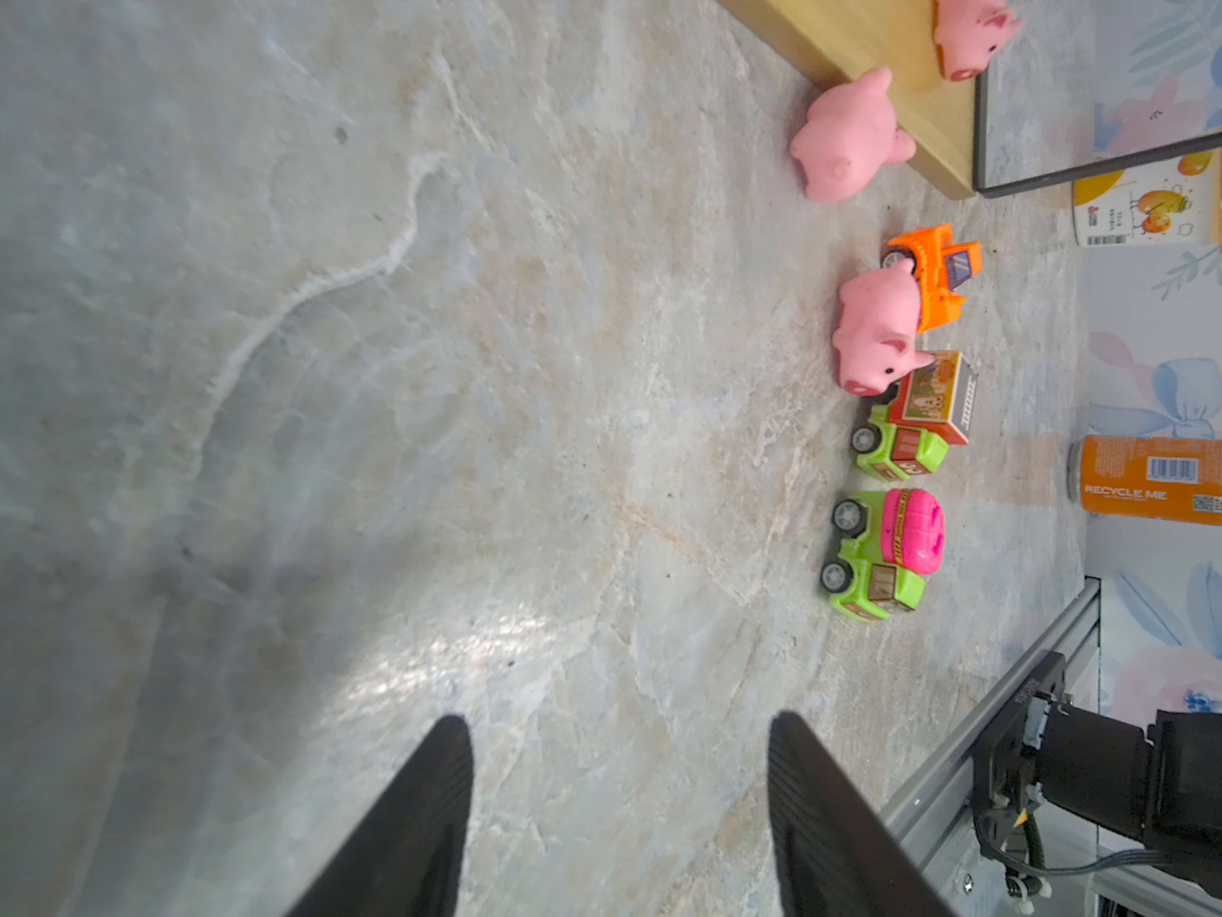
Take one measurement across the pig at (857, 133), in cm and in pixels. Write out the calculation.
Actual size ≈ 3.8 cm
Edge pixels: (795, 157), (895, 120)
Apparent size = √((895 − 795)² + (157 − 120)²) = 107 px
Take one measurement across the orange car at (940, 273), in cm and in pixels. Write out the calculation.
Actual size ≈ 3.8 cm
Edge pixels: (918, 232), (960, 309)
Apparent size = √((960 − 918)² + (309 − 232)²) = 88 px
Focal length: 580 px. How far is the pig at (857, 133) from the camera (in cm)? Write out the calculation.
Distance = focal length × actual size ÷ apparent size = 580 × 3.8 ÷ 107 = 20.6 cm
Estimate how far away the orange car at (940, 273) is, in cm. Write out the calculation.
Distance = focal length × actual size ÷ apparent size = 580 × 3.8 ÷ 88 = 25.0 cm
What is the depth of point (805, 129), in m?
0.205
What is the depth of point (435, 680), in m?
0.125
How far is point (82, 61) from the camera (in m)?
0.086
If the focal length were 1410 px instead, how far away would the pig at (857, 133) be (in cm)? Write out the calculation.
Distance = focal length × actual size ÷ apparent size = 1410 × 3.8 ÷ 107 = 50.1 cm
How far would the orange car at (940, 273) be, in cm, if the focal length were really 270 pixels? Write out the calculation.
Distance = focal length × actual size ÷ apparent size = 270 × 3.8 ÷ 88 = 11.7 cm
